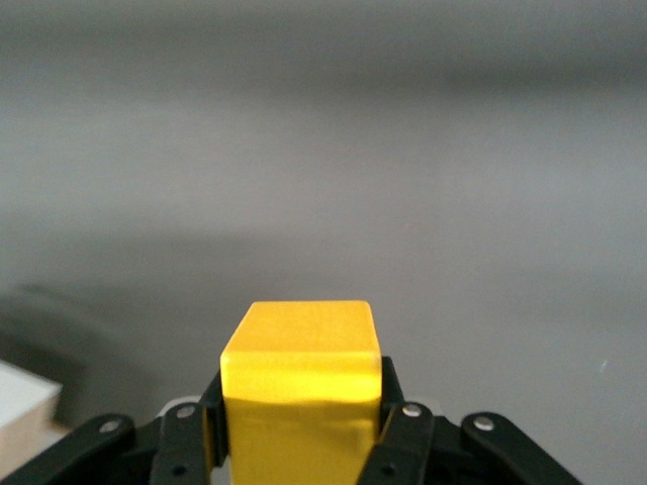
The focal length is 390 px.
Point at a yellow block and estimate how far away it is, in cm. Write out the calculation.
Position in the image: (301, 361)
Endpoints: (223, 393), (380, 393)
Apparent span = 380 - 223 = 157 px
True span ~ 4.8 cm
Distance from the camera = focal length * true span / apparent span = 390 * 4.8 / 157 = 11.9 cm
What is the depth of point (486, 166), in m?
0.42
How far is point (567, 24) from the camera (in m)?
0.39
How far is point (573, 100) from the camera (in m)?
0.40
